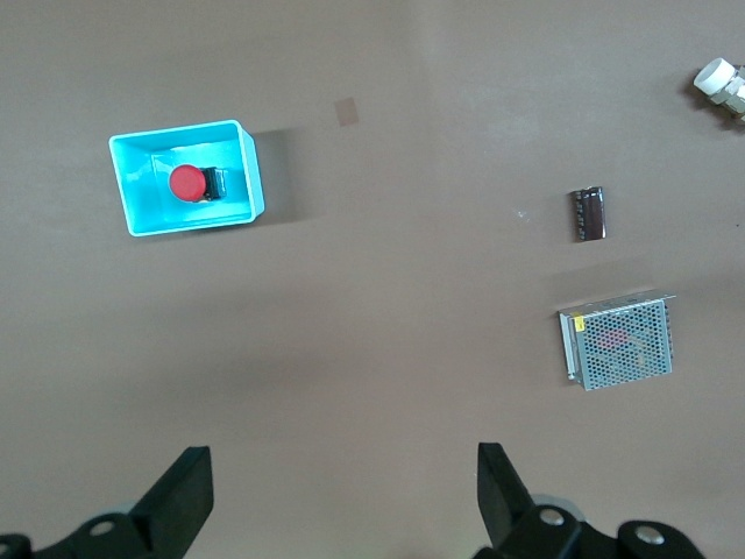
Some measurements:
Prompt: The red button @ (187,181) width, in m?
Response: around 0.038 metres

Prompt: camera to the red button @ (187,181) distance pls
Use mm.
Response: around 480 millimetres

